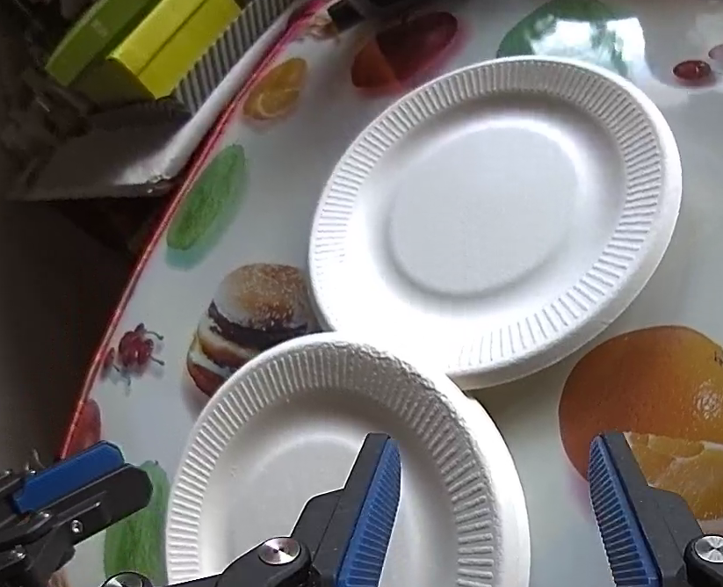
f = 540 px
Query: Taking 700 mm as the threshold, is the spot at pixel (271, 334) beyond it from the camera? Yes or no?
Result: no
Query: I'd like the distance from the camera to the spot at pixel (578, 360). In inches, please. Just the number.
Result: 7.3
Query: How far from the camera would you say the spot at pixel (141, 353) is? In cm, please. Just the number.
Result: 34.9
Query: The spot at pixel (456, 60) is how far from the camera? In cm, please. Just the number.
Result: 31.6
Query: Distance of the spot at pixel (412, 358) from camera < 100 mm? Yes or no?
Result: no
